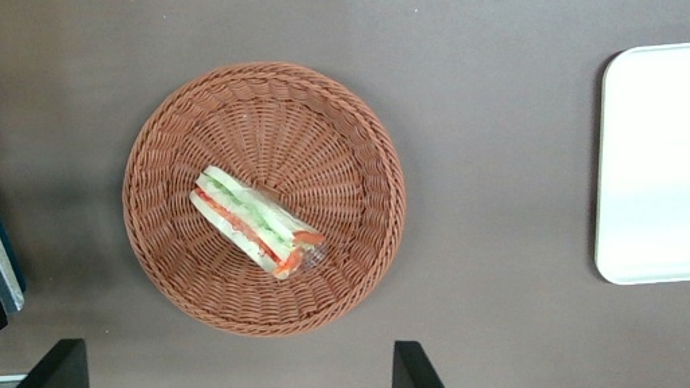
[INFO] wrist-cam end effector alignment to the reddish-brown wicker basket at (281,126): 1.3 centimeters to the right / 4.4 centimeters up
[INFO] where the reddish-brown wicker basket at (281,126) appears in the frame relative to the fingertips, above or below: above
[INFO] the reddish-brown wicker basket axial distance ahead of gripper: 41.2 centimeters
